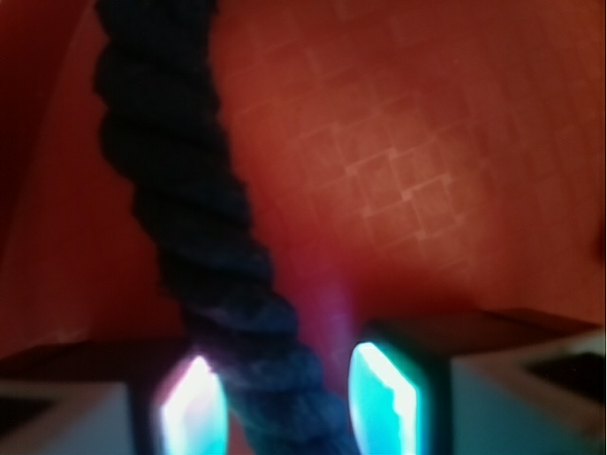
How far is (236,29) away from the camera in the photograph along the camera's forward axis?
6.3cm

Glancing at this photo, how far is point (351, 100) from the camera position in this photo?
6.5 centimetres

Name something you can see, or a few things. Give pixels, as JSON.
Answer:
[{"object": "blue rope", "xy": [179, 190]}]

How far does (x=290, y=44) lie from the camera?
0.208ft

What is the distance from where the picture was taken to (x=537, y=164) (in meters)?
0.066

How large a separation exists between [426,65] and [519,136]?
26 millimetres

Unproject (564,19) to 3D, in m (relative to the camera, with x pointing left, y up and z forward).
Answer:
(-0.064, 0.049, 0.062)

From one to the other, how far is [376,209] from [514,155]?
0.109 ft

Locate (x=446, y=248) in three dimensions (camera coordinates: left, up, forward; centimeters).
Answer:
(-3.5, -0.4, 6.8)

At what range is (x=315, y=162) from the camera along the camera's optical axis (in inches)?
2.61

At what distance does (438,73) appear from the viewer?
0.210 ft

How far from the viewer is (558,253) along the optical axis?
6.8cm

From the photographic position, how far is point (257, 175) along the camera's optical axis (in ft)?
0.218

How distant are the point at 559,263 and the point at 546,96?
0.127 ft

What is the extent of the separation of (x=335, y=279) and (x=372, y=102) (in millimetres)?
39
